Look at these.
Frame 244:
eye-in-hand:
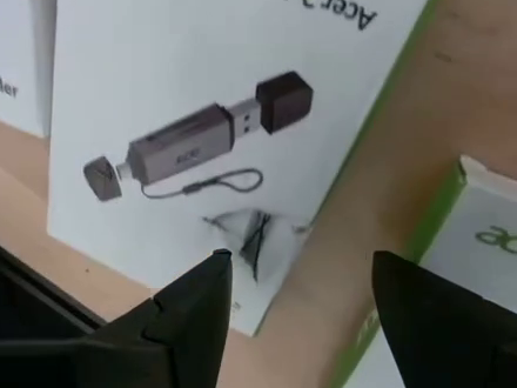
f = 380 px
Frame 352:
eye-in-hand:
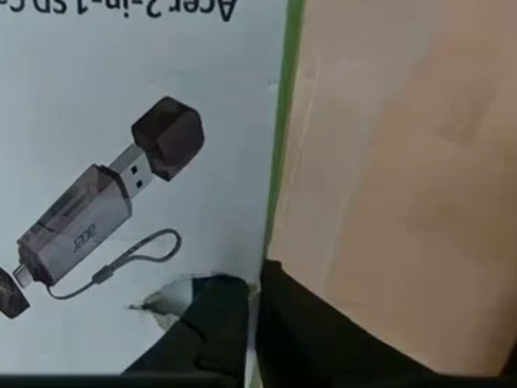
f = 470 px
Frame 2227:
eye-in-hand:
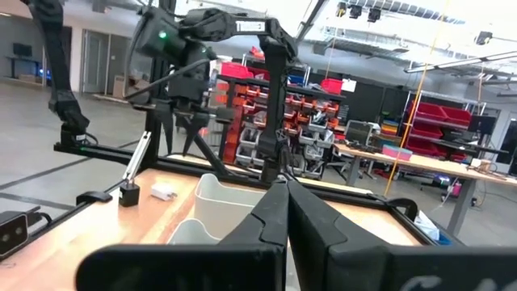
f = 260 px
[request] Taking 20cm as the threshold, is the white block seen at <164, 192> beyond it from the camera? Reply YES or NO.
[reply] YES.
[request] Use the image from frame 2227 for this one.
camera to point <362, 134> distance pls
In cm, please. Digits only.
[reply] 316.6
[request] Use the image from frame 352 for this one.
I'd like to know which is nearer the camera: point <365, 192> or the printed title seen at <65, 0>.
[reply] printed title seen at <65, 0>
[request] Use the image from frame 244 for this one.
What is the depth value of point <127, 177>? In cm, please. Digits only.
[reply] 11.8
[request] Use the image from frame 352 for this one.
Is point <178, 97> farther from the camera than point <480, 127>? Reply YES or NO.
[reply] NO.
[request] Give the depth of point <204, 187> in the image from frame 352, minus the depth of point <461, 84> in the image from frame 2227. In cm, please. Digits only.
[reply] -443.3
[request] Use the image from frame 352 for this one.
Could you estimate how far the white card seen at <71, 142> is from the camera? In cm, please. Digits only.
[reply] 8.6
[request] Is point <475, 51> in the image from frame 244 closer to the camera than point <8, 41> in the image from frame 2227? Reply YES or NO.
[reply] YES.
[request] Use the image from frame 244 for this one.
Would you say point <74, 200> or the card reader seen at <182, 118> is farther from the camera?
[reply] point <74, 200>
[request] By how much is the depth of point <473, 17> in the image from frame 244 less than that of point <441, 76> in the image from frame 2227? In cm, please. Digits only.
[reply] 448.8
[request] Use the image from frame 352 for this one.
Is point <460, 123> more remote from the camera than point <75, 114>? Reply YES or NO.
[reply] YES.
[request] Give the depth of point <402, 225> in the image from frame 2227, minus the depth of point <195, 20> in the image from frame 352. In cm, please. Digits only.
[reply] 61.5
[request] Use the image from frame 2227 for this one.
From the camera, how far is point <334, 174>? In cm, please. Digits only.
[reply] 353.0
